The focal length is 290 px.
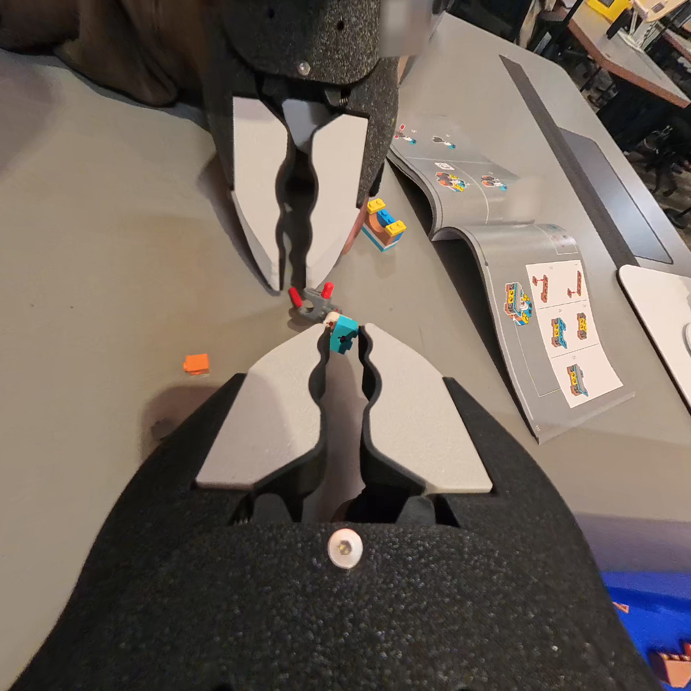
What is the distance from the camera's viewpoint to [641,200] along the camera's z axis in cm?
43.1

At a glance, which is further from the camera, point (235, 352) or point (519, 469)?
point (235, 352)

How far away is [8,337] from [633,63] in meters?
2.827

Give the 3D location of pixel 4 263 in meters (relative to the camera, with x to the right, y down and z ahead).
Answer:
(-0.169, -0.041, 0.144)

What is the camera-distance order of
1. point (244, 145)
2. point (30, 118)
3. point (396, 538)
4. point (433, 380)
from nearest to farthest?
1. point (396, 538)
2. point (433, 380)
3. point (244, 145)
4. point (30, 118)

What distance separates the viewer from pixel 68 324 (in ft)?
0.465

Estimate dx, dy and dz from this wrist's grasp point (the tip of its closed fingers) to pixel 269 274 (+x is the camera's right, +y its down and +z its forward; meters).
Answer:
(-0.044, -0.033, 0.023)

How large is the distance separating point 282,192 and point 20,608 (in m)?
0.203

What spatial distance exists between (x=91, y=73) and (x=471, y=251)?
315 millimetres

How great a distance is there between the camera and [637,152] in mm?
3055

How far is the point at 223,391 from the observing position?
0.288ft

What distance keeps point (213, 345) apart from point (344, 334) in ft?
0.245

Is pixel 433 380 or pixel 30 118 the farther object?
pixel 30 118

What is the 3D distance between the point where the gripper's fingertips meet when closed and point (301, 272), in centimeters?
7.2

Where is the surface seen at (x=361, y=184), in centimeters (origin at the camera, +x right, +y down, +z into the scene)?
(0.9, -8.4, 15.2)

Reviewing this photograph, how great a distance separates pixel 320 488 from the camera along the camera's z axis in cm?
14.5

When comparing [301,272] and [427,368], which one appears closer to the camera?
[427,368]

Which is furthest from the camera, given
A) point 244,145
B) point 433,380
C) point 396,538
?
point 244,145

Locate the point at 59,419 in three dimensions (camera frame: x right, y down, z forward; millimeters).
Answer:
(-124, 32, 125)

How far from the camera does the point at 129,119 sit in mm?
206

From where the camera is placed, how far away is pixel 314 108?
6.06 inches

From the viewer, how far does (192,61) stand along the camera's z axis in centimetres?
20.0

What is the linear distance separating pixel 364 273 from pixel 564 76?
74.5cm

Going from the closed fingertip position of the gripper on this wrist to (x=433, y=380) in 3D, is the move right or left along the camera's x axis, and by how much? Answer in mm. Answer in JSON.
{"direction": "right", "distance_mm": 29}

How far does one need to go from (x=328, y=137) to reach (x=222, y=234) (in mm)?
91

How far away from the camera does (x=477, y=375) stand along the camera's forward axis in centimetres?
20.5

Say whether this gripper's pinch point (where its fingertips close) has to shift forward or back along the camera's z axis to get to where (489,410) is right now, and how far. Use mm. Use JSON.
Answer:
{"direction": "forward", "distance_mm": 52}
